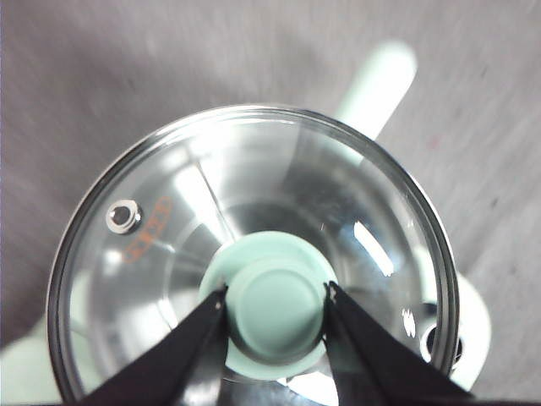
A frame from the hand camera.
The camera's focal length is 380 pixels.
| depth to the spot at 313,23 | 0.36 m |
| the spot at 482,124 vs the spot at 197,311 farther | the spot at 482,124 |
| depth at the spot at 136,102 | 0.33 m |
